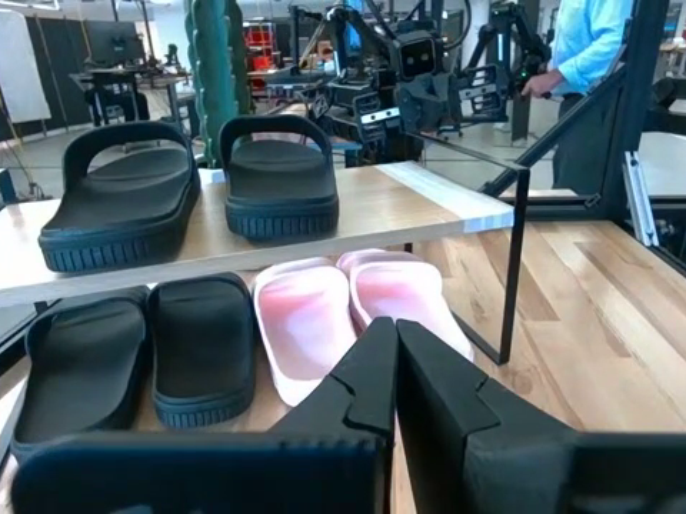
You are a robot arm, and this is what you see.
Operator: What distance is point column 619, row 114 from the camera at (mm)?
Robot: Approximately 693 mm.
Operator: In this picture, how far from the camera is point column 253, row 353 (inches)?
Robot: Approximately 15.9 in.
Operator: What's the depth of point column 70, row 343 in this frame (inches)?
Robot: Approximately 16.1 in.
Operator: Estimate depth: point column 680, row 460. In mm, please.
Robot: Approximately 34 mm.
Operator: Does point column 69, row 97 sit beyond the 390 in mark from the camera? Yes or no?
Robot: No.
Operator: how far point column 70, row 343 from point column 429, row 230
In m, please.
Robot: Approximately 0.324 m.
